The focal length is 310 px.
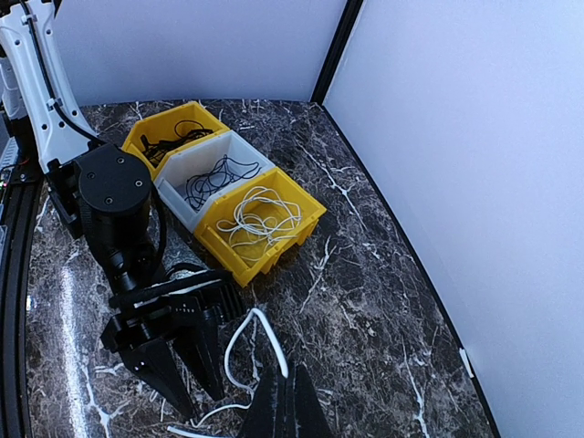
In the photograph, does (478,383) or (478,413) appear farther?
(478,383)

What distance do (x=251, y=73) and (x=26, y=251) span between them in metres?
0.699

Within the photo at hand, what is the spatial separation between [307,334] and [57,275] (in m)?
0.399

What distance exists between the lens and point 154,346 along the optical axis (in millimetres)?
214

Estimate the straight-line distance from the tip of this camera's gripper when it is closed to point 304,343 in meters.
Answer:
0.373

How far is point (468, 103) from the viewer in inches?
18.58

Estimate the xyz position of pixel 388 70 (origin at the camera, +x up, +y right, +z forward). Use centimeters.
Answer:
(34.9, 24.6, 64.9)

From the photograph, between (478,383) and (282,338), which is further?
(478,383)

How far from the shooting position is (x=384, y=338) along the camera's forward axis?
47.8 centimetres

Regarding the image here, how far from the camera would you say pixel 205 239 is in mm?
465

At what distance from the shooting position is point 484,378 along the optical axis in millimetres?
463

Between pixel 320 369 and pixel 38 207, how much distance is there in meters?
0.552

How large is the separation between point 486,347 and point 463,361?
0.053m

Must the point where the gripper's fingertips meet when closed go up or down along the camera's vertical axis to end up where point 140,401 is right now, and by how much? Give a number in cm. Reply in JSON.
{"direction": "down", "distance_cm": 18.2}

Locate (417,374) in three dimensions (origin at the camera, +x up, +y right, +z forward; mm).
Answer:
(-259, 225, 448)

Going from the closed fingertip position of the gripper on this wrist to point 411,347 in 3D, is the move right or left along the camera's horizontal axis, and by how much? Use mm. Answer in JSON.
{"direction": "right", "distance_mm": 219}

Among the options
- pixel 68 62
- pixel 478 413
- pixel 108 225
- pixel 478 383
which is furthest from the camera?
pixel 68 62

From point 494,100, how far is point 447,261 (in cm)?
31.8

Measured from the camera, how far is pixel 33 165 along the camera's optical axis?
48.0 centimetres

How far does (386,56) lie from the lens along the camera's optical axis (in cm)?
64.5

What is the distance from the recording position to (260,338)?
430mm

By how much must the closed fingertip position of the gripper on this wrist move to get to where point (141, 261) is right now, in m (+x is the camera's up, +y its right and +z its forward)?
(0.016, -0.123, 0.157)

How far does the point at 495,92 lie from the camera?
0.414 metres

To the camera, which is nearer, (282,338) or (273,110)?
(282,338)

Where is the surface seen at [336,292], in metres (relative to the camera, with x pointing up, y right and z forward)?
(-0.121, 0.089, 0.510)

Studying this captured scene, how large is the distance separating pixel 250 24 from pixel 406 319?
0.754 m

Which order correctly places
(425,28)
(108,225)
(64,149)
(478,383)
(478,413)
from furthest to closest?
(425,28)
(478,383)
(478,413)
(64,149)
(108,225)
